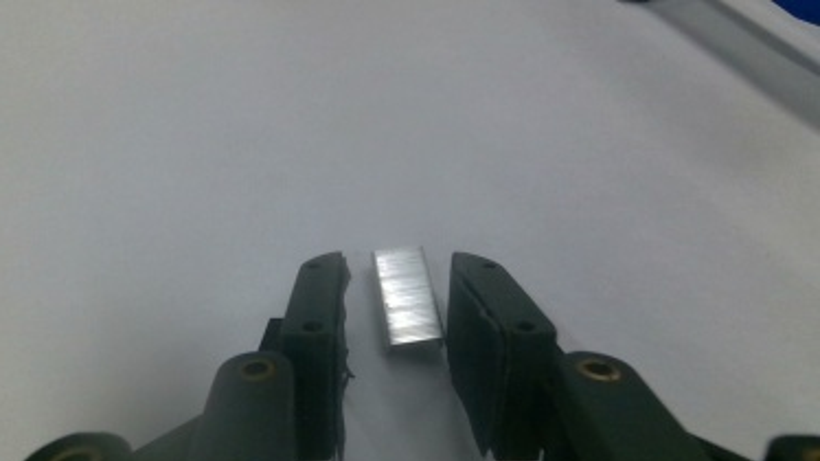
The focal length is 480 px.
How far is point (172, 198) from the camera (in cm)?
13.4
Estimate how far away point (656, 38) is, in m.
0.16
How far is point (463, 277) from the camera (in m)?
0.09
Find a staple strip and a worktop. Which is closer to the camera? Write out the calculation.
Staple strip: pixel (406, 299), depth ≈ 9.8 cm
Worktop: pixel (110, 165), depth ≈ 14.0 cm
Comparison: 9.8 < 14.0
Closer: staple strip
